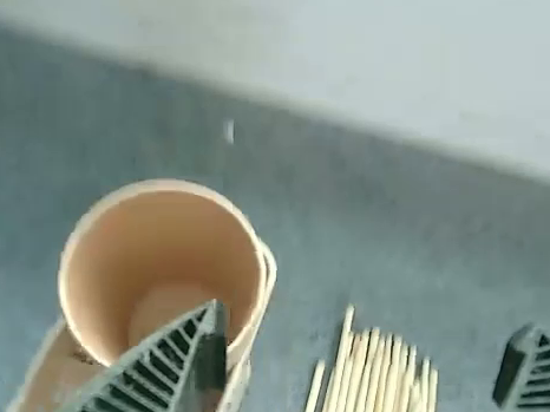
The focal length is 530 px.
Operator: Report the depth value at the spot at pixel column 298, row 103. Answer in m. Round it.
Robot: 0.48 meters
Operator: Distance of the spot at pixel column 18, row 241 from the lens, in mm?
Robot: 397 millimeters
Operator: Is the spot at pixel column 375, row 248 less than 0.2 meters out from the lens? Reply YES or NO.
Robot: NO
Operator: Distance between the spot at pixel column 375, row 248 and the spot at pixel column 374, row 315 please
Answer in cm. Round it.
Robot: 5 centimeters
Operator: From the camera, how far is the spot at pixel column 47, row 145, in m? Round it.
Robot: 0.44 meters
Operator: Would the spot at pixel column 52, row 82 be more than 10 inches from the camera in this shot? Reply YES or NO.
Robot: YES
